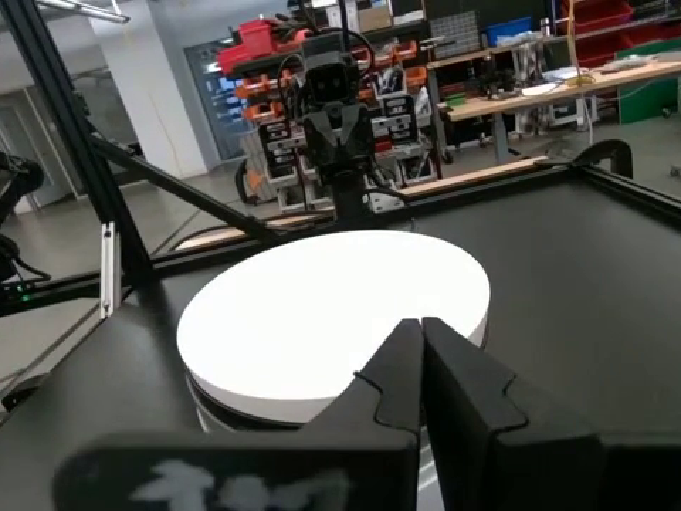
What's farther from the viewpoint: the point at column 368, row 223 or the point at column 295, row 379? the point at column 368, row 223
What's the distance to the point at column 443, row 456 from the camera position? In cm, please. about 8.1 cm
What's the depth to the point at column 659, row 361? In cm, please. about 31.1 cm
Is the point at column 302, row 29 nearer than 370 cm to the camera or not? yep
Please compare the point at column 458, row 98 and the point at column 7, row 134 and say which is nearer to the camera. the point at column 458, row 98
